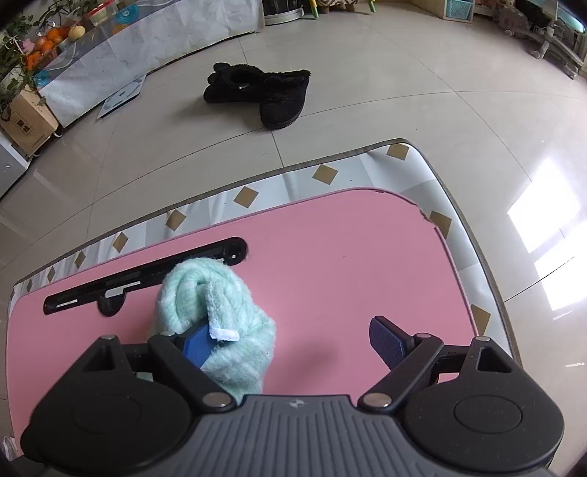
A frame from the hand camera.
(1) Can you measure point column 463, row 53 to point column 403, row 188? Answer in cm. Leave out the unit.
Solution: 91.0
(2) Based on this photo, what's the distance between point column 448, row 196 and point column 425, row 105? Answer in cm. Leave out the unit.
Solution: 34.2
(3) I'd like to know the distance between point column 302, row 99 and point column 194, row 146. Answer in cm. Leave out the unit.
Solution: 32.0
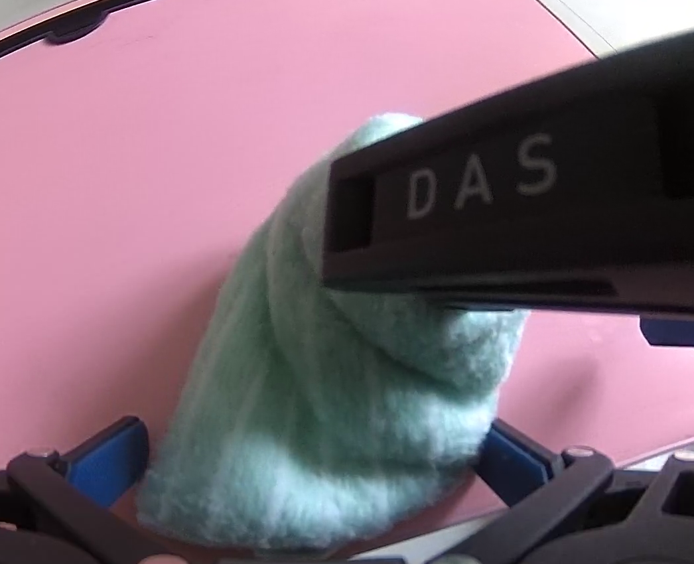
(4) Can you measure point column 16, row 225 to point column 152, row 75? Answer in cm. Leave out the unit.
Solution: 10.0
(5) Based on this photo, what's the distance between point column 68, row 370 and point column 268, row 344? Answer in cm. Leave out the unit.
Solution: 8.8
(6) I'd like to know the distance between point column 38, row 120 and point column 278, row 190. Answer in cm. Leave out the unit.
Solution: 13.7
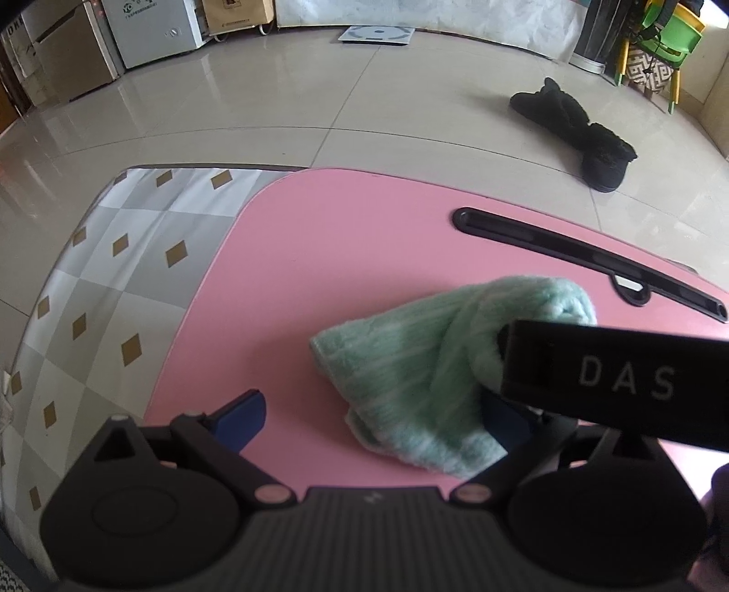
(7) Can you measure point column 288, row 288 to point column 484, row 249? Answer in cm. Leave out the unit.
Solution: 12.7
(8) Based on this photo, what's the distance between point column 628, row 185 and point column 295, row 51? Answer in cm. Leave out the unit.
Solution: 113.5
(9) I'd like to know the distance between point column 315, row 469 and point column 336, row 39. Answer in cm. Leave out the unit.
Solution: 135.9
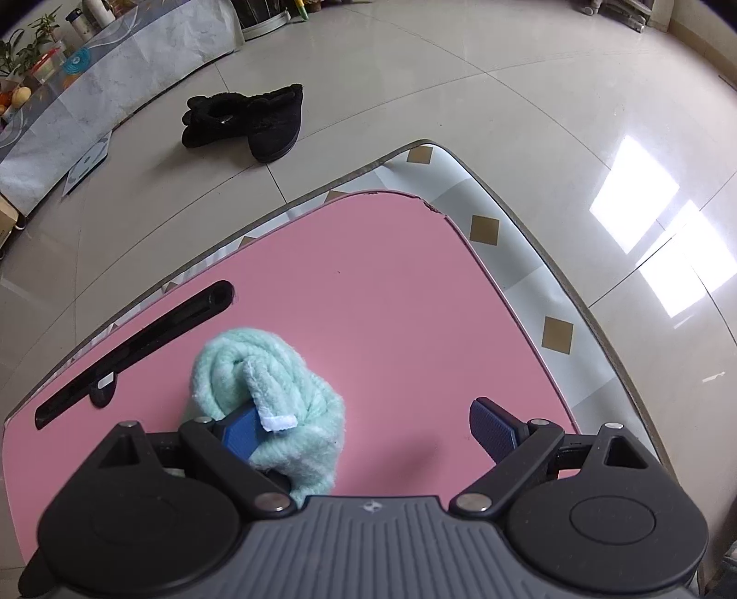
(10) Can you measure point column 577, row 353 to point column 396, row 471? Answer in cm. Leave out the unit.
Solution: 35.4
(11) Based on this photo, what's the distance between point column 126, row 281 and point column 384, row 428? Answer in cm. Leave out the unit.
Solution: 70.4
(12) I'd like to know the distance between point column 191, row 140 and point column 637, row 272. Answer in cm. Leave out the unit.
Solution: 101.1
